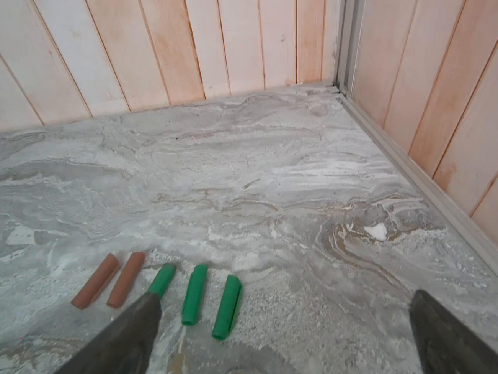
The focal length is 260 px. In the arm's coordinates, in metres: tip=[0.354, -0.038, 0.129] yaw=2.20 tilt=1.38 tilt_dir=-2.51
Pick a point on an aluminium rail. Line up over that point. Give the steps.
Aluminium rail: pixel (451, 204)
Where the gripper would land: below the picture
Error right in the picture ≈ 0.184 m
Error up in the picture ≈ 0.163 m
Picture right, in the arm's axes = (cos(yaw), sin(yaw)) = (cos(2.20), sin(2.20)) = (-0.589, 0.808)
Picture up, in the arm's axes = (-sin(yaw), cos(yaw)) = (-0.808, -0.589)
Move = error right × picture right + error up × picture up = 0.184 × (-0.589, 0.808) + 0.163 × (-0.808, -0.589) = (-0.240, 0.053) m
New position = tip + move = (0.354, -0.038) + (-0.240, 0.053) = (0.114, 0.015) m
Length of the move = √((-0.240)² + 0.053²) = 0.246 m
Lined up already (within 0.02 m)? 0.246 ≥ 0.02, so no
